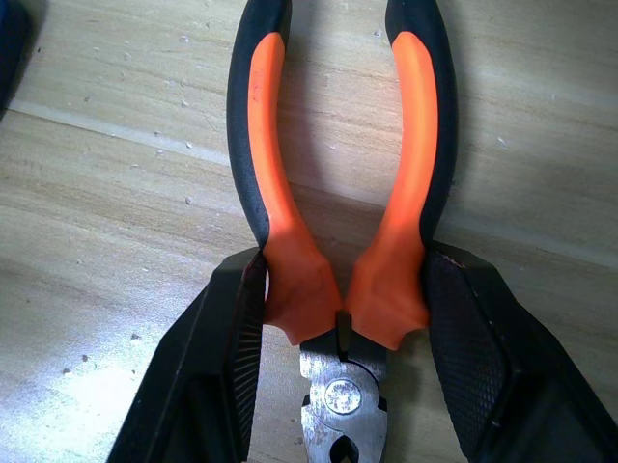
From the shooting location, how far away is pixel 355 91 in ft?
0.352

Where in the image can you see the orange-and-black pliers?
[299, 275]

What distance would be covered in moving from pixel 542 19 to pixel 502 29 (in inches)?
0.43

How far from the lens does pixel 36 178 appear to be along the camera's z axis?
118mm

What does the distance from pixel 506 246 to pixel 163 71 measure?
11.2 cm

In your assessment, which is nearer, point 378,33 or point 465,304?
point 465,304

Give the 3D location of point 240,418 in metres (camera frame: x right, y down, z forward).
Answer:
(-0.011, 0.034, 0.067)

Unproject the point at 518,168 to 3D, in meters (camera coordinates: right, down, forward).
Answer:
(0.058, -0.017, 0.103)

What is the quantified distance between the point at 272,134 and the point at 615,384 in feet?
0.363

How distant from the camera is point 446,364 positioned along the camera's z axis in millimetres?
81

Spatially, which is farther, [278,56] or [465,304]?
[278,56]

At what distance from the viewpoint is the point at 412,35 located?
0.299 feet

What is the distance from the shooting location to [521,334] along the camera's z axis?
6.2 centimetres

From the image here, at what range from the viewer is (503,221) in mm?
102

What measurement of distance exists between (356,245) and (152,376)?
6.0 centimetres

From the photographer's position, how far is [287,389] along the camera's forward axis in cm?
10.3

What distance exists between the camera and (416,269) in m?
0.091

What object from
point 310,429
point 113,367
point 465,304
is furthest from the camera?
point 113,367
